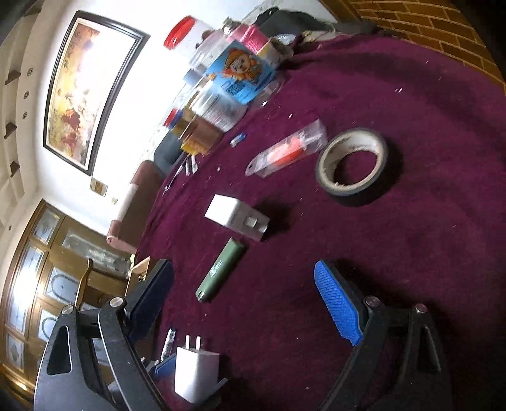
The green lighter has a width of 2 cm.
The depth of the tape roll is 10 cm.
